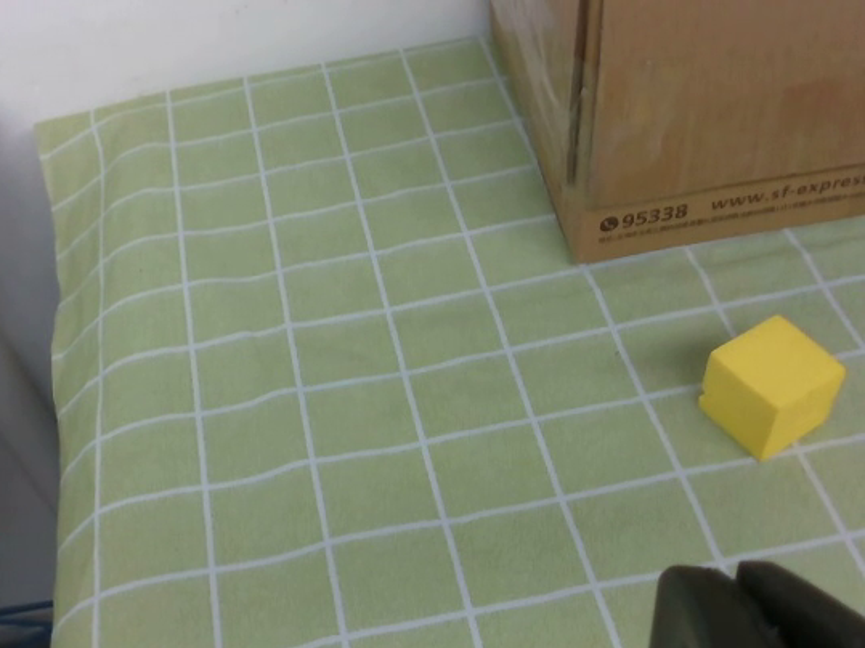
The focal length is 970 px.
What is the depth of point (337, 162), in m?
0.555
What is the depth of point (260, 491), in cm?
41.8
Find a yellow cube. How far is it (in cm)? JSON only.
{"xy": [772, 384], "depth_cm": 37.6}
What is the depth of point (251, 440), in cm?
43.6
